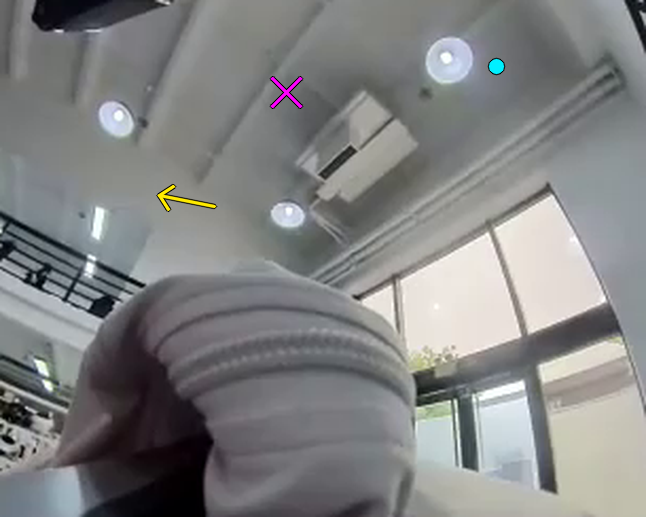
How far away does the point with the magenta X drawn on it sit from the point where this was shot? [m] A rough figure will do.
4.7
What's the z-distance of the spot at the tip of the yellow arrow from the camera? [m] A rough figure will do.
5.7
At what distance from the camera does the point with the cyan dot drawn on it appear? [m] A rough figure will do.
4.0
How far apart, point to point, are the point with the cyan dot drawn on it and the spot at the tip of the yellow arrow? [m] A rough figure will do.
6.0
